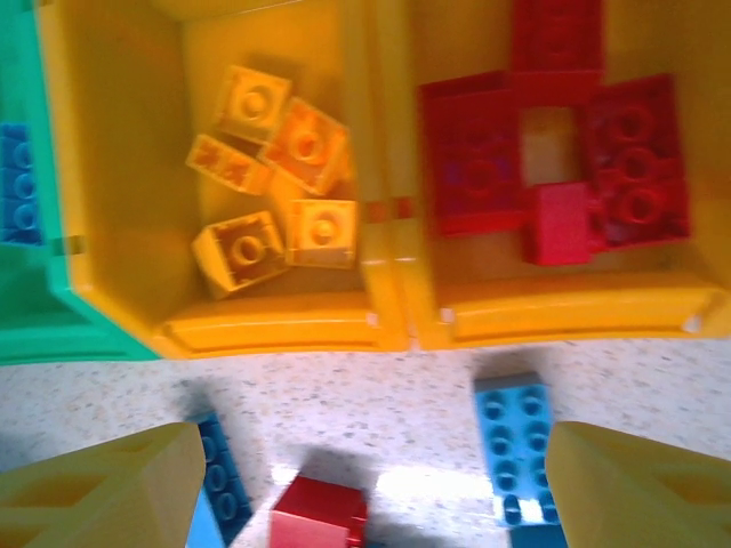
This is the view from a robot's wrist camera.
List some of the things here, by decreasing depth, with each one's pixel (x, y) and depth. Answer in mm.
blue toy brick: [224, 489], 235 mm
blue toy brick: [18, 210], 233 mm
green storage bin: [42, 319], 224 mm
orange toy brick: [250, 104], 216 mm
orange toy brick: [321, 233], 214 mm
red toy brick: [311, 513], 212 mm
orange toy brick: [209, 156], 211 mm
orange toy brick: [239, 254], 209 mm
orange toy brick: [308, 145], 202 mm
blue toy brick: [514, 412], 195 mm
yellow storage bin: [133, 83], 193 mm
yellow storage bin: [476, 290], 178 mm
red toy brick: [631, 134], 173 mm
red toy brick: [561, 227], 170 mm
red toy brick: [472, 129], 166 mm
red toy brick: [557, 49], 163 mm

